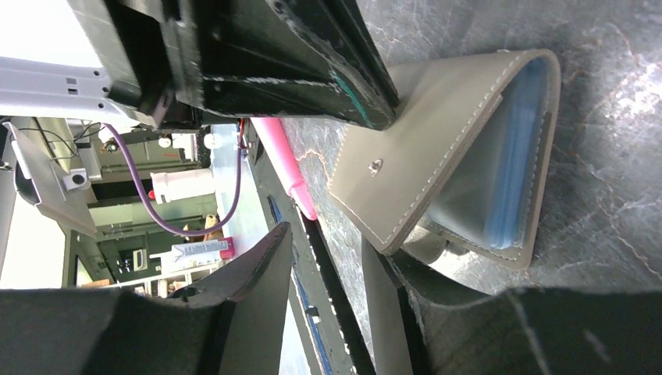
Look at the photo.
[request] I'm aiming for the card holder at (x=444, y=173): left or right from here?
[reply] Right, that's it.
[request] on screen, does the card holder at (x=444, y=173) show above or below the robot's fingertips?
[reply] In the frame, the card holder at (x=444, y=173) is above the robot's fingertips.
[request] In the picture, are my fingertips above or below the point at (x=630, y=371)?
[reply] The fingertips appear above the point at (x=630, y=371) in the picture.
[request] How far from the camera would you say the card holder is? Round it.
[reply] Depth: 4 in.
